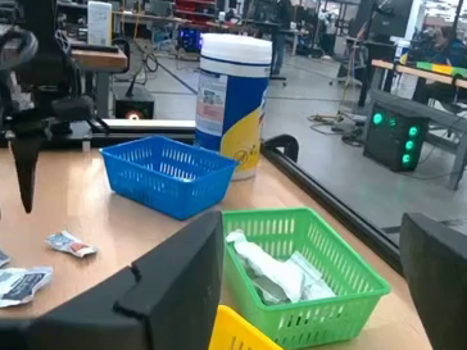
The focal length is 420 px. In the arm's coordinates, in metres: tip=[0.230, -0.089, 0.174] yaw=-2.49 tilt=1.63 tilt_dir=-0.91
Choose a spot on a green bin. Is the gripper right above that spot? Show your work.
Green bin: at (302, 325)
Where the gripper would land: below the image
Offset right in the image: about 0.042 m
Offset up in the image: about 0.184 m
Image right, in the arm's axes = (cos(yaw), sin(yaw)) = (cos(-2.49), sin(-2.49)) = (-0.795, -0.606)
Image up, in the arm's axes = (-sin(yaw), cos(yaw)) = (0.606, -0.795)
Move = offset right * image right + offset up * image up = 0.042 * (-0.795, -0.606) + 0.184 * (0.606, -0.795) = (0.078, -0.172) m
Goal = tip + move = (0.230, -0.089) + (0.078, -0.172) = (0.308, -0.261) m
Distance to move = sqrt(0.078^2 + (-0.172)^2) = 0.189 m
Lined up (within 0.02 m)? 0.189 >= 0.02, so no
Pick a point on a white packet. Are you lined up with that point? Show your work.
White packet: at (8, 289)
Where the gripper would land: below the image
Offset right in the image: about -0.209 m
Offset up in the image: about 0.214 m
Image right, in the arm's axes = (cos(yaw), sin(yaw)) = (cos(-2.49), sin(-2.49)) = (-0.795, -0.606)
Image up, in the arm's axes = (-sin(yaw), cos(yaw)) = (0.606, -0.795)
Move = offset right * image right + offset up * image up = -0.209 * (-0.795, -0.606) + 0.214 * (0.606, -0.795) = (0.296, -0.043) m
Goal = tip + move = (0.230, -0.089) + (0.296, -0.043) = (0.526, -0.132) m
Distance to move = sqrt(0.296^2 + (-0.043)^2) = 0.299 m
Lined up (within 0.02 m)? 0.299 >= 0.02, so no
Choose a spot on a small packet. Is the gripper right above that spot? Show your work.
Small packet: at (63, 241)
Where the gripper would land: below the image
Offset right in the image: about -0.203 m
Offset up in the image: about 0.302 m
Image right, in the arm's axes = (cos(yaw), sin(yaw)) = (cos(-2.49), sin(-2.49)) = (-0.795, -0.606)
Image up, in the arm's axes = (-sin(yaw), cos(yaw)) = (0.606, -0.795)
Move = offset right * image right + offset up * image up = -0.203 * (-0.795, -0.606) + 0.302 * (0.606, -0.795) = (0.344, -0.117) m
Goal = tip + move = (0.230, -0.089) + (0.344, -0.117) = (0.574, -0.206) m
Distance to move = sqrt(0.344^2 + (-0.117)^2) = 0.363 m
Lined up (within 0.02 m)? 0.363 >= 0.02, so no
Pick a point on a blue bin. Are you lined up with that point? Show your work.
Blue bin: at (152, 175)
Where the gripper would land: below the image
Offset right in the image: about -0.136 m
Offset up in the image: about 0.394 m
Image right, in the arm's axes = (cos(yaw), sin(yaw)) = (cos(-2.49), sin(-2.49)) = (-0.795, -0.606)
Image up, in the arm's axes = (-sin(yaw), cos(yaw)) = (0.606, -0.795)
Move = offset right * image right + offset up * image up = -0.136 * (-0.795, -0.606) + 0.394 * (0.606, -0.795) = (0.347, -0.231) m
Goal = tip + move = (0.230, -0.089) + (0.347, -0.231) = (0.577, -0.320) m
Distance to move = sqrt(0.347^2 + (-0.231)^2) = 0.417 m
Lined up (within 0.02 m)? 0.417 >= 0.02, so no
